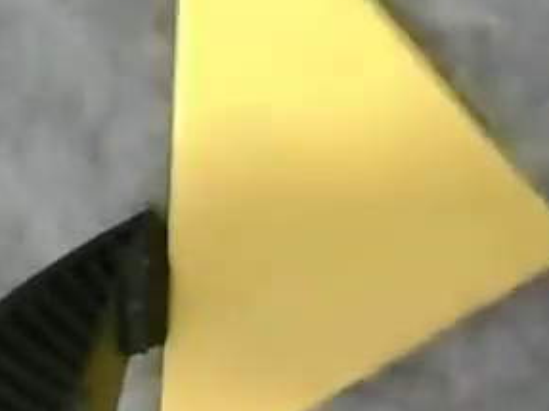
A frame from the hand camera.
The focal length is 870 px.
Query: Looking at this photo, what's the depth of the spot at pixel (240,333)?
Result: Close to 12.0 cm.
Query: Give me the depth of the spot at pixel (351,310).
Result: The camera is 11.8 cm from the spot at pixel (351,310).
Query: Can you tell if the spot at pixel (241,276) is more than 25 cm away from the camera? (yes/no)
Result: No.
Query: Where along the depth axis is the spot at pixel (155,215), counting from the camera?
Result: Approximately 11.6 cm.
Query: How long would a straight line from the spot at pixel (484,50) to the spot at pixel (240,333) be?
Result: About 4.9 cm.
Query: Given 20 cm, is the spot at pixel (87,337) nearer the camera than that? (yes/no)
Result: Yes.
